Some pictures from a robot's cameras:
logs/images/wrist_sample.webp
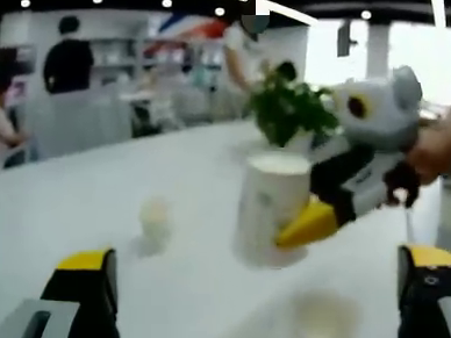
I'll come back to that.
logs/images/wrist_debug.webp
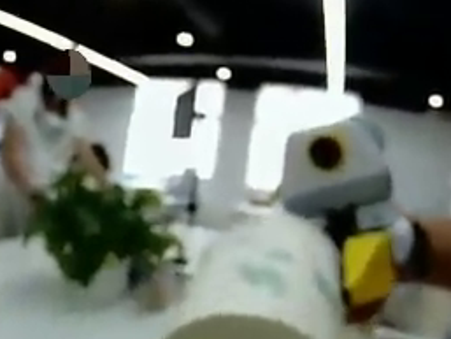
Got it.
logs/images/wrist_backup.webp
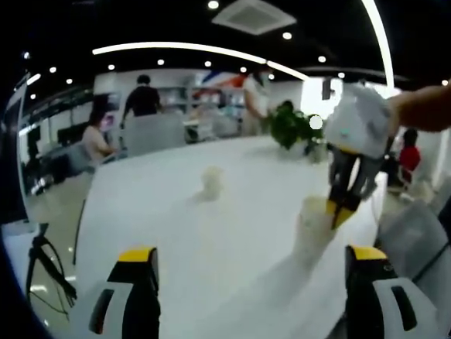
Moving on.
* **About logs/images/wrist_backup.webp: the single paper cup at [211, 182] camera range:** 0.479 m
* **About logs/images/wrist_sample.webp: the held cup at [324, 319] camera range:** 0.203 m
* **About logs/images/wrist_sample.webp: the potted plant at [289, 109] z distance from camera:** 0.763 m
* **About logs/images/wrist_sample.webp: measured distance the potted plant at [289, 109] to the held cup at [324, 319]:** 0.667 m
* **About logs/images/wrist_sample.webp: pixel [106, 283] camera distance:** 0.086 m
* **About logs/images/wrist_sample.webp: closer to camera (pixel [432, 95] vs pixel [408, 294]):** pixel [408, 294]
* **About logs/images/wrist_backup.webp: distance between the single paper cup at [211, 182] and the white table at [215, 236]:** 0.171 m
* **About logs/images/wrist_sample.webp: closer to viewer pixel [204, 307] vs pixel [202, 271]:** pixel [204, 307]
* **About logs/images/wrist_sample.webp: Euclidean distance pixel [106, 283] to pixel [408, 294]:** 0.119 m
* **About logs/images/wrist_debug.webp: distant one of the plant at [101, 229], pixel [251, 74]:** pixel [251, 74]
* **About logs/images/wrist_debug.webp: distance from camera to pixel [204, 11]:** 4.023 m
